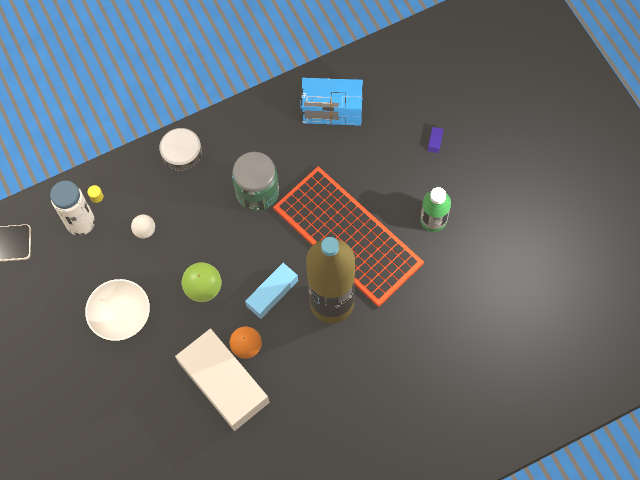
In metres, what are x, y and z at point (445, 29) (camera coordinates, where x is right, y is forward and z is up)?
(0.274, 2.482, 0.459)

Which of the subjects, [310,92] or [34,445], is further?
[310,92]

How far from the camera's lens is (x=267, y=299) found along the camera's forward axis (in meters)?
2.225

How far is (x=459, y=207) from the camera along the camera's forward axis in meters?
2.326

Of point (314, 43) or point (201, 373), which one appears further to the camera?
point (314, 43)

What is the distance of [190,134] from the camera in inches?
92.96

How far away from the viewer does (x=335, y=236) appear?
229.0 centimetres

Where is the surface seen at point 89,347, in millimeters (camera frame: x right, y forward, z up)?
(-452, 2232, -211)

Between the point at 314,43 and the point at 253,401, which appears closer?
the point at 253,401

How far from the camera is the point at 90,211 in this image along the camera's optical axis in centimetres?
228.4

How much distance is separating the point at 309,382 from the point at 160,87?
1.309 meters

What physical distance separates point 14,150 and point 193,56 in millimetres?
566

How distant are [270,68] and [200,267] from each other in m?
1.150

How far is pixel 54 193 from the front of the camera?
7.189ft

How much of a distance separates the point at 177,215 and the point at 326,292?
0.427m

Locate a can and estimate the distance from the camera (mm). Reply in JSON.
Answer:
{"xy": [180, 149], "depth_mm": 2349}

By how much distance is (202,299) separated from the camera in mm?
2219

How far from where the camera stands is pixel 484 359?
2.206m

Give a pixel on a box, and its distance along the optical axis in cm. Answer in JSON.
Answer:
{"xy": [331, 101], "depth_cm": 233.8}
